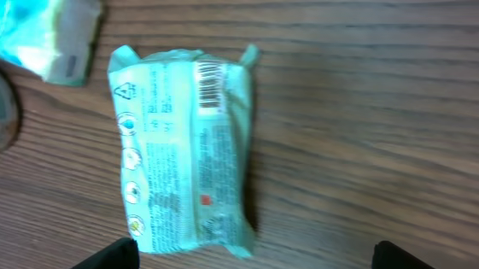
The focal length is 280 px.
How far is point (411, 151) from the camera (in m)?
0.148
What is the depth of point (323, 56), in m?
0.145
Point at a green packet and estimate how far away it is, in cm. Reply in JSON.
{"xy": [181, 89], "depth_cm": 13.9}
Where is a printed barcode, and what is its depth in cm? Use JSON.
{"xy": [209, 67], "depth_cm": 13.8}
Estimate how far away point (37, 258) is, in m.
0.208
